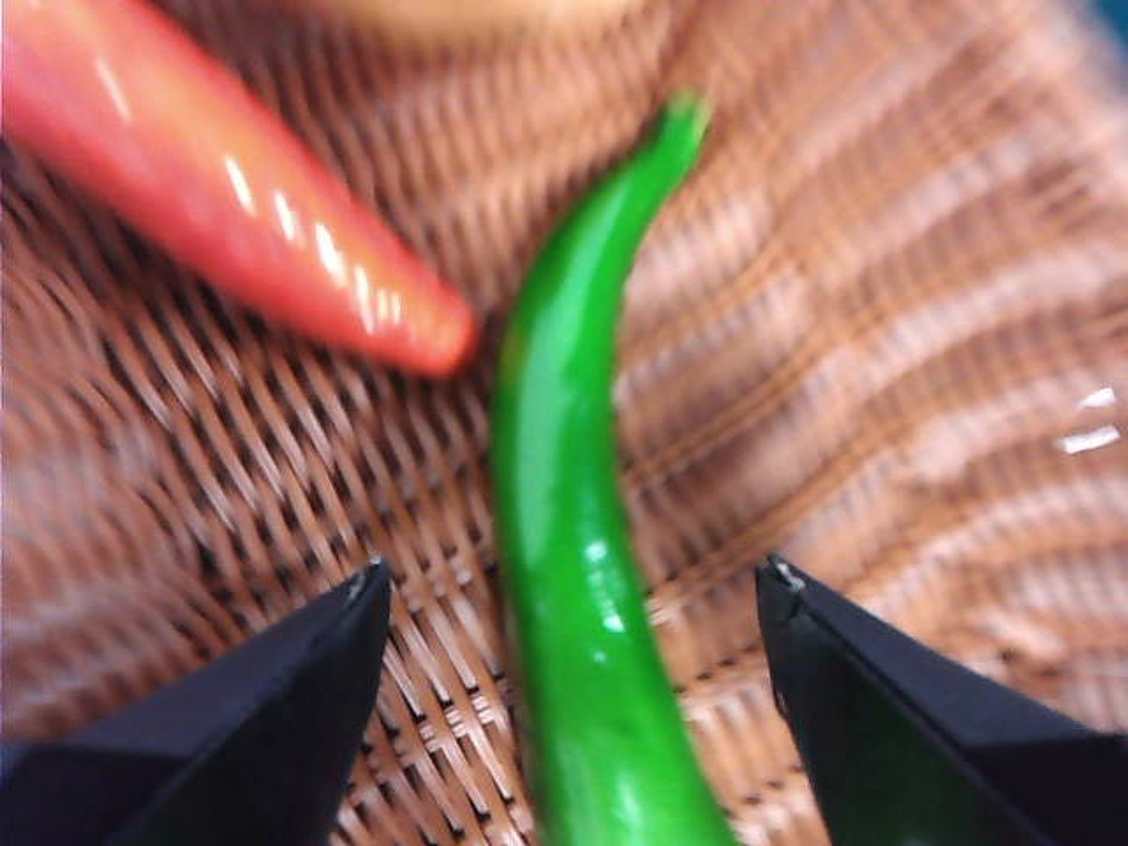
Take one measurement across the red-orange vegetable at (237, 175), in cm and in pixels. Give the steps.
Physical size ≈ 3.1 cm
Edges: (178, 261), (278, 118)
Apparent size = √((278 − 178)² + (261 − 118)²) = 174 px
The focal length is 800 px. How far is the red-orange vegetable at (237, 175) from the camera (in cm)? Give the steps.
Distance from the camera = focal length × physical size ÷ apparent size = 800 × 3.1 ÷ 174 = 14.3 cm
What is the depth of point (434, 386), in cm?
16.2
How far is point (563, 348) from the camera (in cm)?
15.1
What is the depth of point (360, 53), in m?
0.164
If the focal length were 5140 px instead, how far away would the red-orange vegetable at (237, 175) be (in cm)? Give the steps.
Distance from the camera = focal length × physical size ÷ apparent size = 5140 × 3.1 ÷ 174 = 91.6 cm
